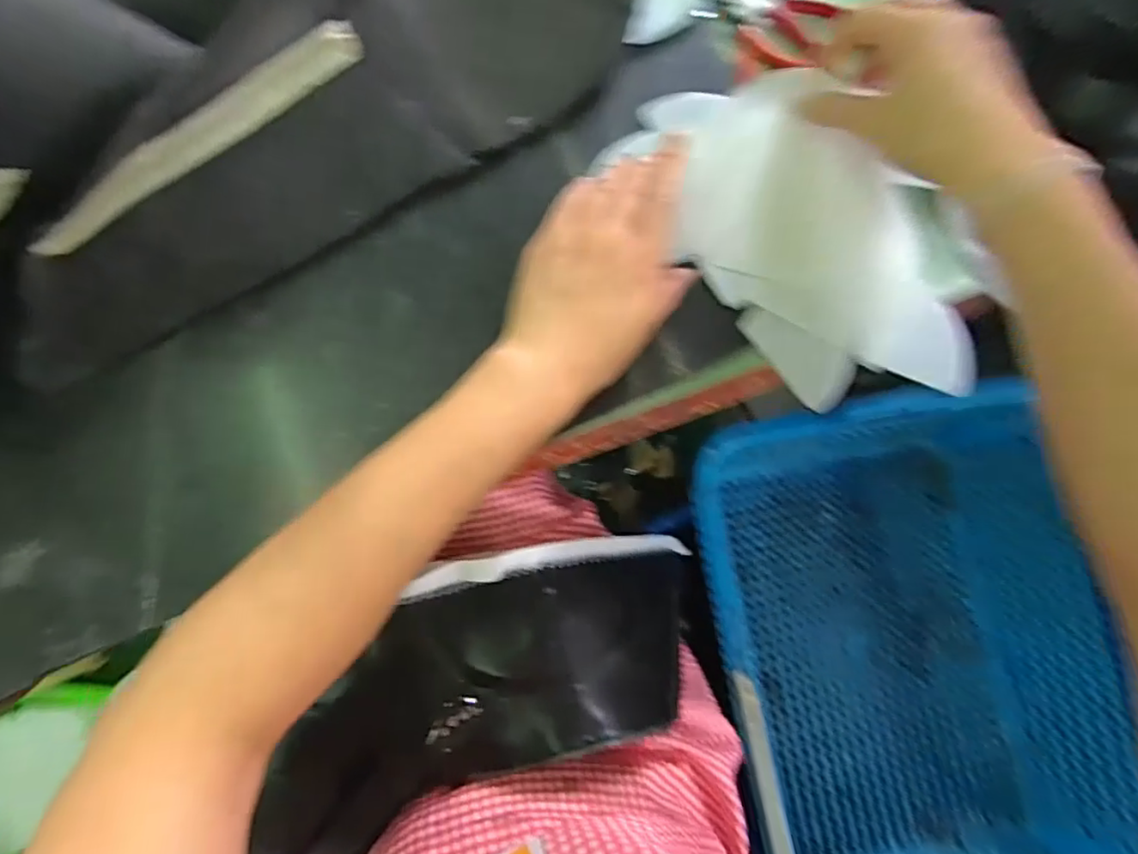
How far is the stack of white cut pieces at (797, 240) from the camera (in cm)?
36.6
